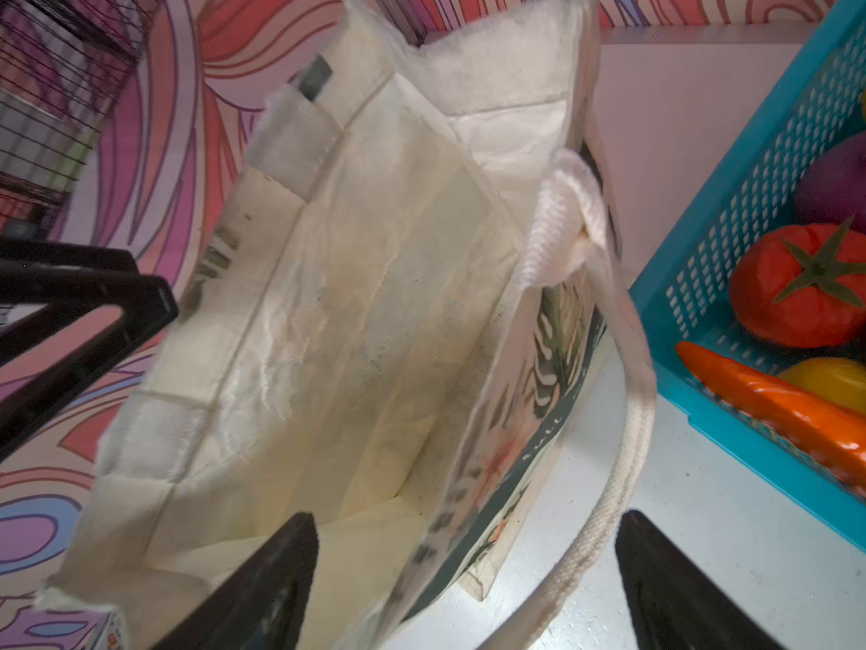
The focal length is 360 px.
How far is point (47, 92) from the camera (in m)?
0.332
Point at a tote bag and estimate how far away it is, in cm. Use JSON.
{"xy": [417, 332], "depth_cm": 25.5}
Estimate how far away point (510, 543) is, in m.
0.309
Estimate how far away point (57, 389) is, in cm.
11.1
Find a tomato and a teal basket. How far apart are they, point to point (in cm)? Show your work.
Tomato: at (809, 283), depth ~ 21.4 cm
Teal basket: at (806, 116), depth ~ 22.6 cm
Offset in the image plane ~ 9.9 cm
Depth offset = 22.6 - 21.4 = 1.2 cm
Straight-line distance = sqrt(offset in the image plane**2 + depth offset**2) = sqrt(9.9**2 + 1.2**2) = 10.0 cm
